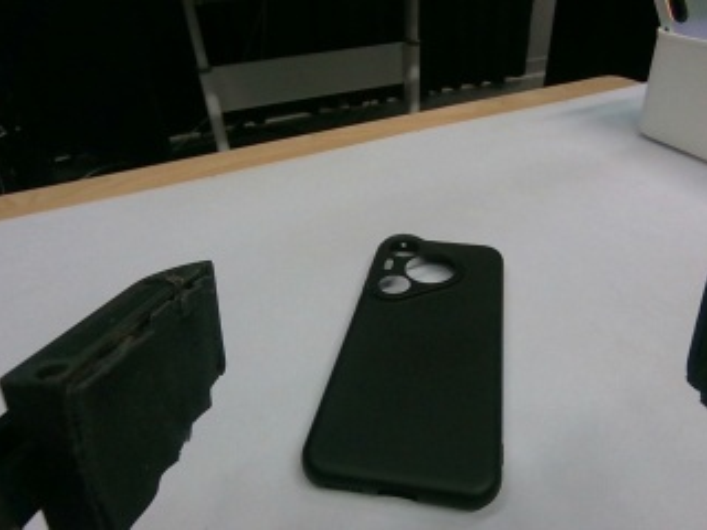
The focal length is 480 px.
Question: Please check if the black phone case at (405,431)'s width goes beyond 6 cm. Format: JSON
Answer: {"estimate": true}

